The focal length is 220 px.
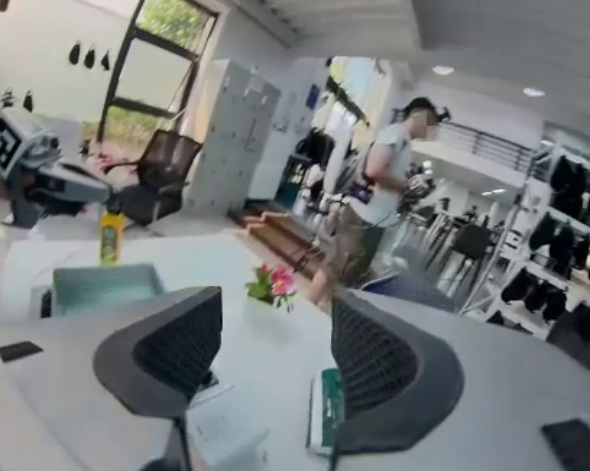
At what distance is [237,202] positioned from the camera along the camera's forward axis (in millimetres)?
2962

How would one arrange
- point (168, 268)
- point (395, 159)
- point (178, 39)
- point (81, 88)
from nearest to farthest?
point (168, 268), point (395, 159), point (81, 88), point (178, 39)

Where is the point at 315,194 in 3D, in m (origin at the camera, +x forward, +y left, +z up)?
(4.768, -0.469, 0.892)

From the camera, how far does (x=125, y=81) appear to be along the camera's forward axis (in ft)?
5.54

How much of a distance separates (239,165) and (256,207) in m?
0.74

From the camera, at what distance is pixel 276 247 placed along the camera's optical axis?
2480mm

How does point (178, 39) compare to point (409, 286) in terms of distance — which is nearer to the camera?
point (409, 286)

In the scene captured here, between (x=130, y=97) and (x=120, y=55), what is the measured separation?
1.730 ft

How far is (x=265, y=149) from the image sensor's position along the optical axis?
280.8cm

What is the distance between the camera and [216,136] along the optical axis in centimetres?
218.0

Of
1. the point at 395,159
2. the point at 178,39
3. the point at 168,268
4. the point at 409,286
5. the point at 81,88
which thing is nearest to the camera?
the point at 168,268

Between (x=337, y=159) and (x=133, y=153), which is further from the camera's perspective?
(x=133, y=153)

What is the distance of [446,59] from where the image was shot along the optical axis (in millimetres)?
1640

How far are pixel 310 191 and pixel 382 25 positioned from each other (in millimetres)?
3286

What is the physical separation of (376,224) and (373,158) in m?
0.38

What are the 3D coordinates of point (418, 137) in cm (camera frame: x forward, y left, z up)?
(122.1, -80.3, 57.9)

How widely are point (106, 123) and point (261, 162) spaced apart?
6.826ft

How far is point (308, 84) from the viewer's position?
3339mm

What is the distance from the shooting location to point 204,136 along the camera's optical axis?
2.09 m

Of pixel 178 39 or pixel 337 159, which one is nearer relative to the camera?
pixel 337 159

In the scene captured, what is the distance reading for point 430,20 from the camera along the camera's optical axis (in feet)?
4.44

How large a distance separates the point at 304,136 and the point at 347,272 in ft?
11.07

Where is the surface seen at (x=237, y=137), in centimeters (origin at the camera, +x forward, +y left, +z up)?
(239.2, 68.2, 116.1)
